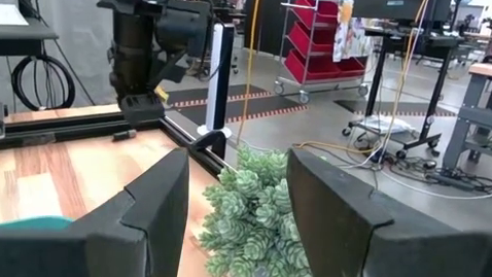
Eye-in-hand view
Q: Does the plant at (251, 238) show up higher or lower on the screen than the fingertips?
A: In the picture, the plant at (251, 238) appears lower than the fingertips.
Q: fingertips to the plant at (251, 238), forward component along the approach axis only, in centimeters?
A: The axial distance from the jaws to the plant at (251, 238) is 11.0 centimeters.
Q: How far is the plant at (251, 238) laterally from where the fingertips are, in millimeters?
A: The TCP must translate sideways to align with the plant at (251, 238), by 26 millimeters right.
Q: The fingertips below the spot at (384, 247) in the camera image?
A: No.
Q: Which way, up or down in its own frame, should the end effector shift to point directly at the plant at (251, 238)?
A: To aim directly at the plant at (251, 238), the end effector must shift, in its own frame, down.
